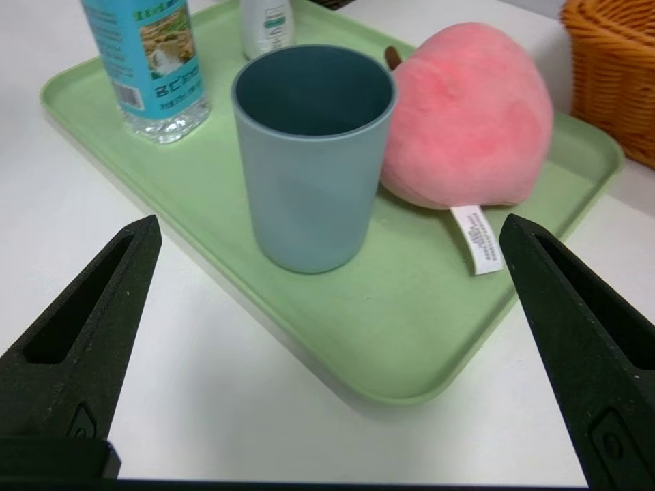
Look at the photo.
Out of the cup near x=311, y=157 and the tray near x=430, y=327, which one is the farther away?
tray
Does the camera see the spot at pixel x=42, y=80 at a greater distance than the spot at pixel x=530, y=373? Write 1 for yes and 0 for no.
1
